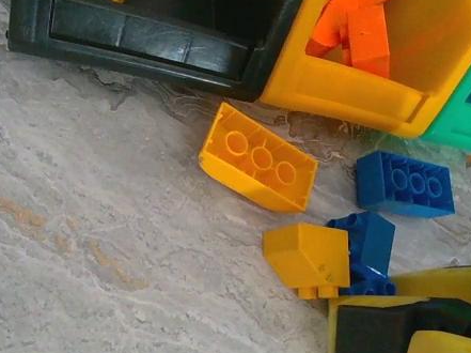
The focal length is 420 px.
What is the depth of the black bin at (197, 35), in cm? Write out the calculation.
Real size ~ 12.2 cm
Edge pixels: (10, 20), (293, 20)
Size in the image = 293 - 10 = 283 px
Depth = focal length * real size / size in the image = 420 * 12.2 / 283 = 18.1 cm
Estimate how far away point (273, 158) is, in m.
0.23
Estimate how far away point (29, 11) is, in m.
0.16
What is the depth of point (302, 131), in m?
0.26
